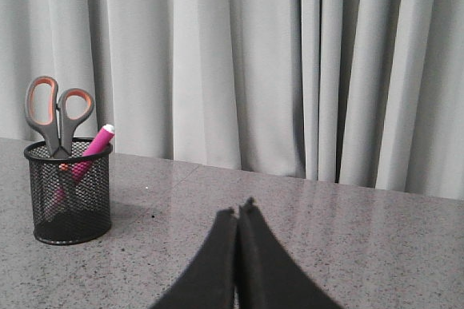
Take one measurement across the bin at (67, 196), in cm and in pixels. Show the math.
True span: about 9.5 cm
Edges: (68, 158), (77, 243)
Apparent span = sqrt((77 - 68)^2 + (243 - 158)^2) = 85 px
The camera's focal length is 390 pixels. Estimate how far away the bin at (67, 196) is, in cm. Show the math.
Distance = focal length * true span / apparent span = 390 * 9.5 / 85 = 43.6 cm
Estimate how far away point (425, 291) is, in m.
0.375
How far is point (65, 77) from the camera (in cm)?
72.7
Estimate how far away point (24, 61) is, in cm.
78.8
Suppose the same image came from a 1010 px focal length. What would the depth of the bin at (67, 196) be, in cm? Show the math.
Distance = focal length * true span / apparent span = 1010 * 9.5 / 85 = 112.9 cm
